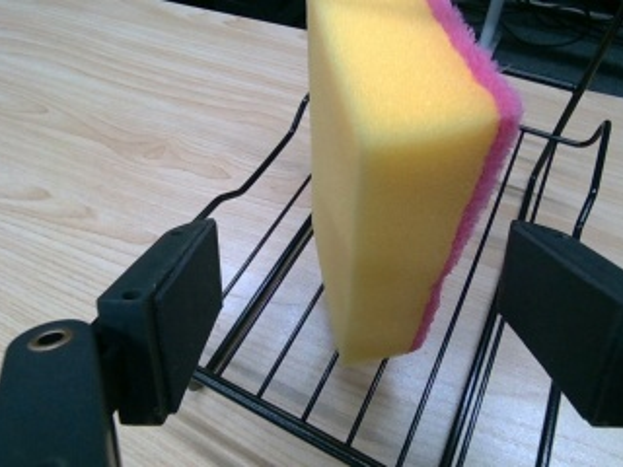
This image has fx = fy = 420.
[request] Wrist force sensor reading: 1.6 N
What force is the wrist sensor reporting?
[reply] The wrist sensor is reporting a force of 1.6 N.
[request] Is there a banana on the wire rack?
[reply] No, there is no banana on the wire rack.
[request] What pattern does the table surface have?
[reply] The table has a light wood-grain pattern.
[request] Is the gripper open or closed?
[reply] The gripper is open.
[request] Find the distance between the yellow sponge near [392, 176] and the camera. Reply in plain English.
[reply] The camera sees the yellow sponge near [392, 176] at a depth of 3.1 in.
